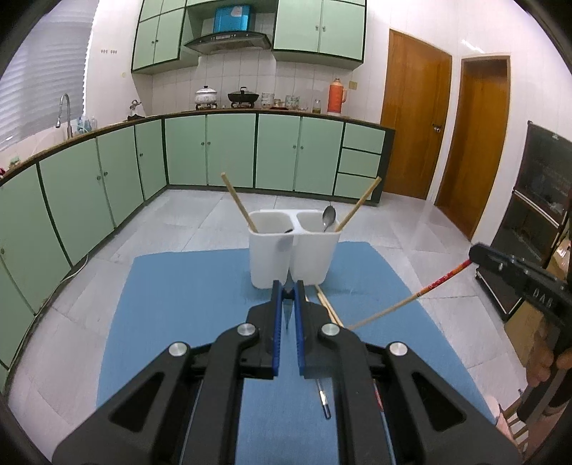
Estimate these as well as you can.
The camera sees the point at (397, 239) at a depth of 1.6 m.
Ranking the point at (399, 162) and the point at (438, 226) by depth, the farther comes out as the point at (399, 162).
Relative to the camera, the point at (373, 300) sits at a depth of 0.4 m.
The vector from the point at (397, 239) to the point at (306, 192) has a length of 0.9 m.
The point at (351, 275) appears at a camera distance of 0.4 m.
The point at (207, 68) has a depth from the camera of 1.8 m.
